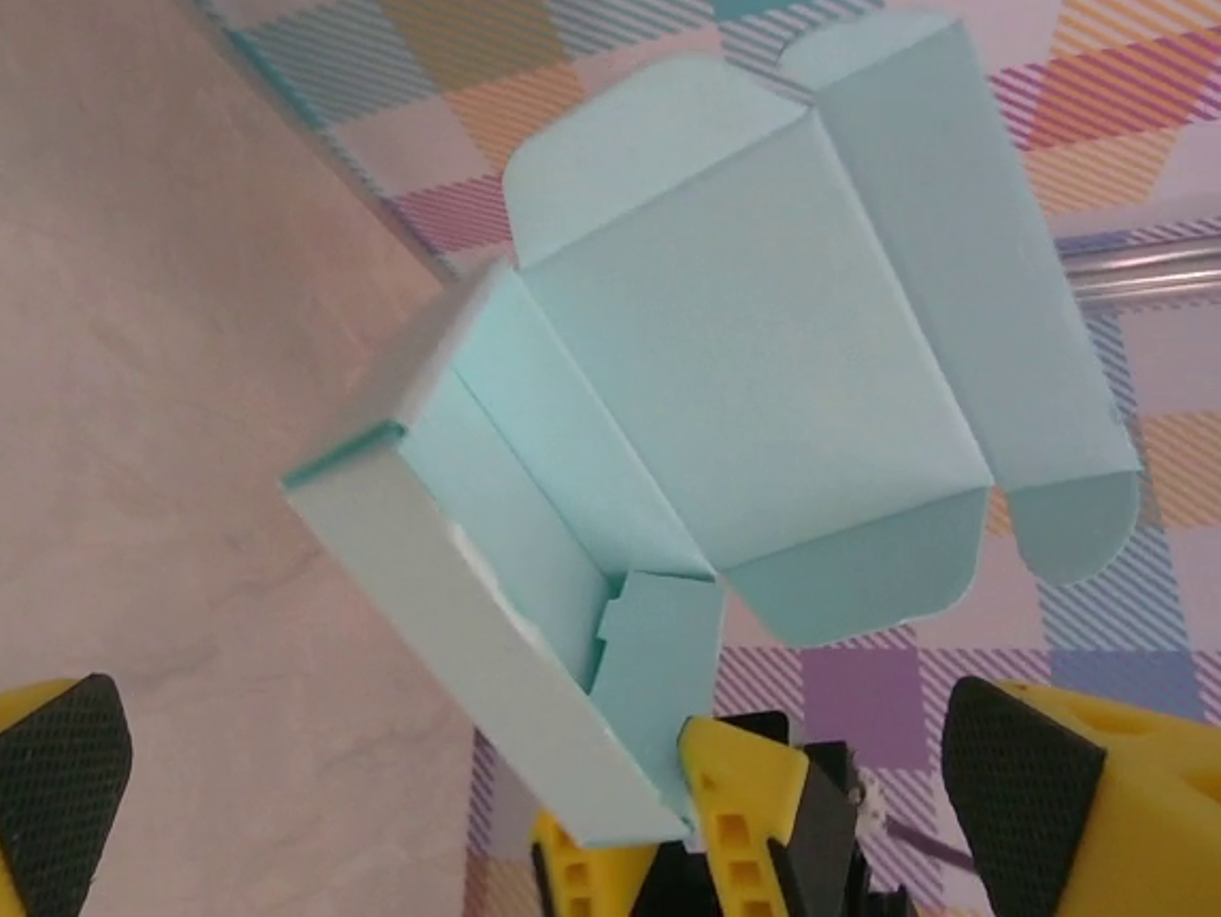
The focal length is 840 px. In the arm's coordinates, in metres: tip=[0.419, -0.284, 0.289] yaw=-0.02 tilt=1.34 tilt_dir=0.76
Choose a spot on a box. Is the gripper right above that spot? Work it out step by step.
Box: at (754, 386)
Going straight down, the gripper lands: left of the image
Offset right in the image ≈ 0.173 m
Offset up in the image ≈ 0.093 m
Image right, in the arm's axes = (cos(yaw), sin(yaw)) = (cos(-0.02), sin(-0.02)) = (1.000, -0.020)
Image up, in the arm's axes = (-sin(yaw), cos(yaw)) = (0.020, 1.000)
Move = offset right × image right + offset up × image up = 0.173 × (1.000, -0.020) + 0.093 × (0.020, 1.000) = (0.175, 0.090) m
New position = tip + move = (0.419, -0.284) + (0.175, 0.090) = (0.594, -0.194) m
Length of the move = √(0.175² + 0.090²) = 0.197 m
Lined up (within 0.02 m)? 0.197 ≥ 0.02, so no
